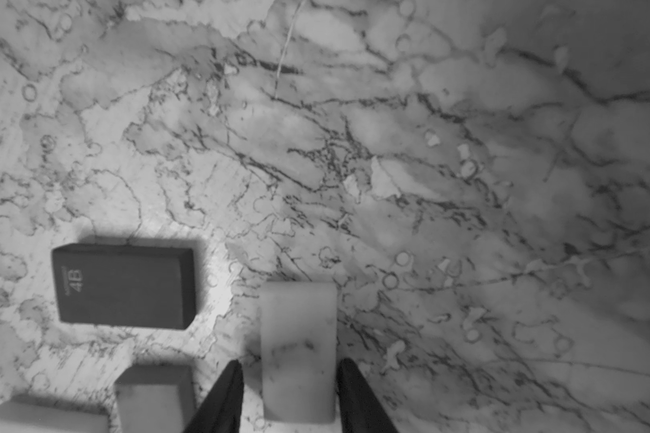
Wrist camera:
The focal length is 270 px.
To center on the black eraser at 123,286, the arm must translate left.
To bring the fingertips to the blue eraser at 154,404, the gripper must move five centimetres to the left, one centimetre down and zero centimetres back.
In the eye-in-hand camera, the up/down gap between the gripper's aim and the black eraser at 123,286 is three centimetres up.
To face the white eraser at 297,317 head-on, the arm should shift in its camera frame up.
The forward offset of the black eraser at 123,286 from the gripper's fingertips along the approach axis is one centimetre.
